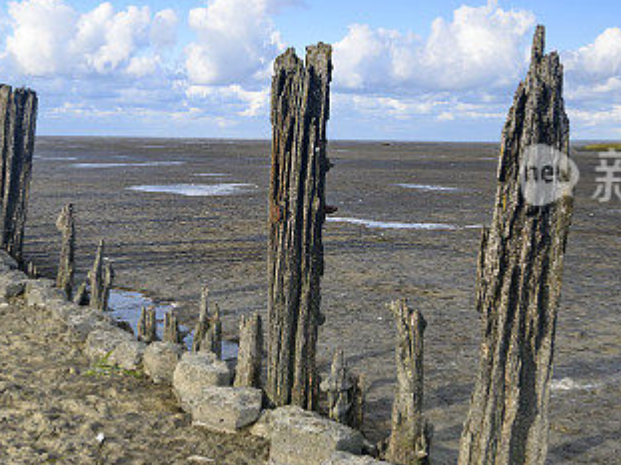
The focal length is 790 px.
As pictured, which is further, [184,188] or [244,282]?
[184,188]

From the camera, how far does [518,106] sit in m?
4.87

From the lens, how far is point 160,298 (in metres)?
11.8

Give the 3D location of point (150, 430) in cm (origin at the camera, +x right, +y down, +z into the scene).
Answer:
(-134, 163, 647)

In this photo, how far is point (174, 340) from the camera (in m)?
8.07

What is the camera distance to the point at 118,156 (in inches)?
2337

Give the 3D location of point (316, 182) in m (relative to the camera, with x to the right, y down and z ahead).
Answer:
(0.02, -0.43, 6.88)

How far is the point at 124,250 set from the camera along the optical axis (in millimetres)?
15726

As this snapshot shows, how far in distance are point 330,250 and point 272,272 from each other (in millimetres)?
9544

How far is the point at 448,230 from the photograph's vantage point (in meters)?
20.6

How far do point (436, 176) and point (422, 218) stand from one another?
20867 millimetres

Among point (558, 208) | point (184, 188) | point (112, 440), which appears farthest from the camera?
point (184, 188)

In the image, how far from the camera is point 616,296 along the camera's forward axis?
1357 centimetres

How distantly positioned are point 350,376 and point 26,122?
348 inches

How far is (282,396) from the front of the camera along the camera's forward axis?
22.3 feet

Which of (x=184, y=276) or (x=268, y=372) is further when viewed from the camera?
(x=184, y=276)

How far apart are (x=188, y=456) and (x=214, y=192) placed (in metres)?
22.8

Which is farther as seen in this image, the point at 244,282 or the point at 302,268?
the point at 244,282

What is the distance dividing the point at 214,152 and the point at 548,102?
6940 cm

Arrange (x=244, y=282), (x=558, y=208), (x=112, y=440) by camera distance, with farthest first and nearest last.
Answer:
(x=244, y=282), (x=112, y=440), (x=558, y=208)

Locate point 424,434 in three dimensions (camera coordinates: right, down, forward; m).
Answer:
(0.72, 1.35, 5.66)

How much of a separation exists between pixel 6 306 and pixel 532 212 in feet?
24.9

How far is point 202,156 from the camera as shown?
2446 inches
